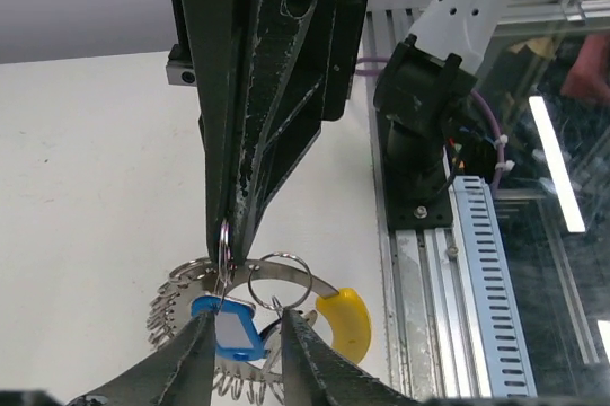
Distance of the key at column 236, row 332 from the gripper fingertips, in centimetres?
2.6 cm.
